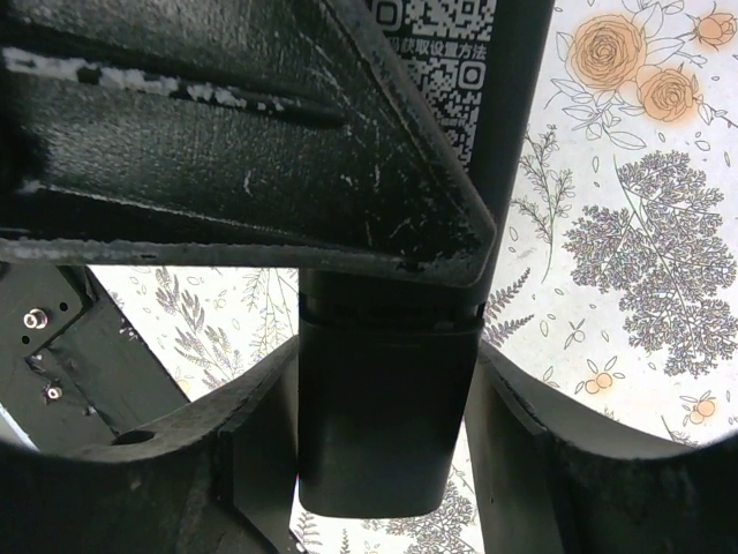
<question>Tell me: pixel (506, 372) or pixel (123, 112), which is nearer the camera?
1: pixel (123, 112) 2: pixel (506, 372)</question>
<answer>1: pixel (123, 112)</answer>
<question>Tell me: pixel (595, 189) or pixel (331, 306), which is nearer the camera?
1: pixel (595, 189) 2: pixel (331, 306)</question>
<answer>2: pixel (331, 306)</answer>
<question>Tell me: pixel (610, 390) or pixel (245, 419), which is nearer the camera?
1: pixel (610, 390) 2: pixel (245, 419)</question>
<answer>2: pixel (245, 419)</answer>
<question>How far is pixel (278, 242) from where the picture was taken?
1: 132 mm 2: 45 mm 3: 227 mm 4: 77 mm</question>
<answer>4: 77 mm</answer>
<question>How much distance lies between pixel (245, 419) and pixel (278, 242), point to point?
1: 81 mm 2: 50 mm 3: 31 mm 4: 129 mm</question>
<answer>3: 31 mm</answer>
